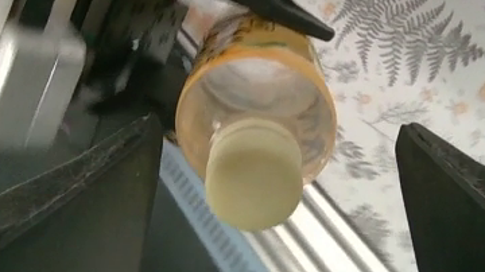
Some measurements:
Sideways move to line up with the pale round plastic screw cap located at 252,179, please. Write numbers in words. left by eight millimetres
depth from camera for the pale round plastic screw cap located at 252,179
Write numbers in words. one hundred fifty-nine millimetres
